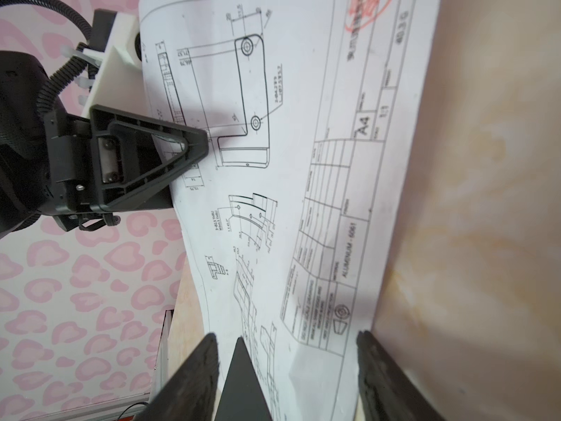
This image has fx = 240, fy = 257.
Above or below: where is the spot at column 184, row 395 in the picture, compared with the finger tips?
Below
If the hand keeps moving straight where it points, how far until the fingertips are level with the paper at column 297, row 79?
Approx. 7.4 cm
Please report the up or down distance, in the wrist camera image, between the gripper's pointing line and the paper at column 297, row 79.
Up by 9.0 cm
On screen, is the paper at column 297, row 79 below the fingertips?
No
